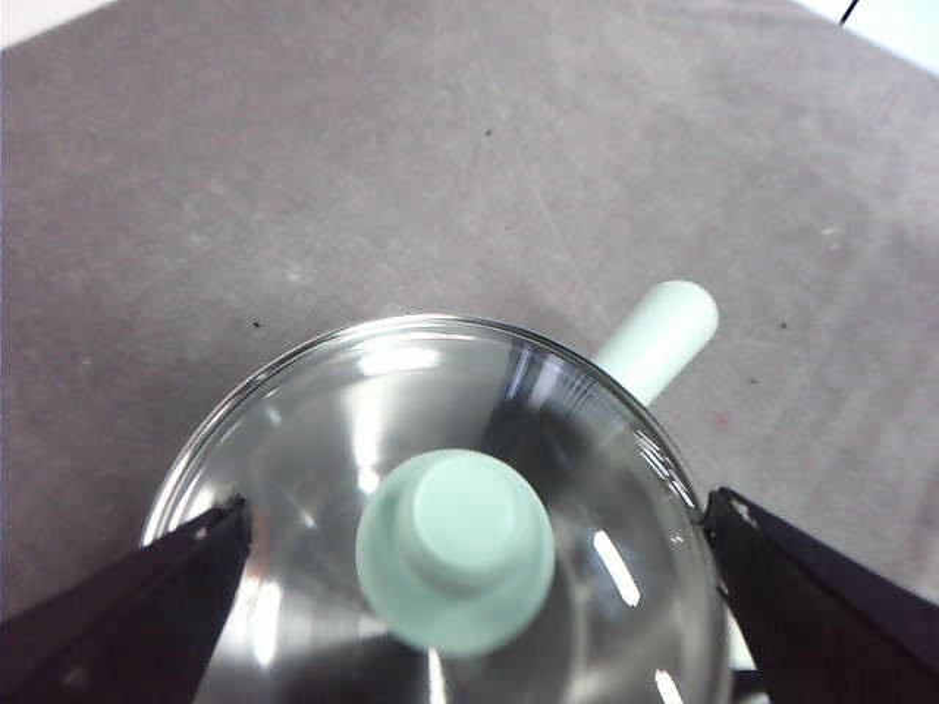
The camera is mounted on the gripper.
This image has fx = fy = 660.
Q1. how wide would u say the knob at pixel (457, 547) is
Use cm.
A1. Roughly 4.7 centimeters.

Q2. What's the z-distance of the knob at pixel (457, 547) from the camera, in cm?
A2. It's roughly 14.7 centimeters from the lens.

